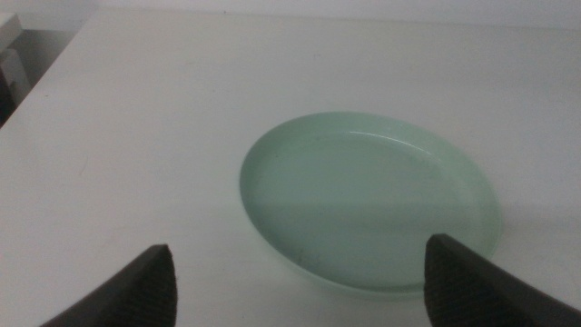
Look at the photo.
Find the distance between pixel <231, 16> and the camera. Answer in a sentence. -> Relative to the camera, pixel <231, 16> sits at a depth of 0.584 m.
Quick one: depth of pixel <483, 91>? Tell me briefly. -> The camera's distance to pixel <483, 91> comes out to 0.449 m.
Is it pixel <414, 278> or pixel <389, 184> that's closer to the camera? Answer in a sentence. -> Looking at pixel <414, 278> and pixel <389, 184>, what sits nearer the lens is pixel <414, 278>.
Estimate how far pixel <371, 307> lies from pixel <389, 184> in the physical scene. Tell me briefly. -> The distance separating pixel <389, 184> and pixel <371, 307> is roughly 0.109 m.
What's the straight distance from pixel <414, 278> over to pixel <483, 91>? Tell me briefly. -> Straight-line distance, pixel <414, 278> to pixel <483, 91>: 0.280 m.
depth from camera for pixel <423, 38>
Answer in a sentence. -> Relative to the camera, pixel <423, 38> sits at a depth of 0.563 m.
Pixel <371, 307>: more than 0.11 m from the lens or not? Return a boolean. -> true
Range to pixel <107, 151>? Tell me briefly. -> Pixel <107, 151> appears at a camera distance of 0.333 m.
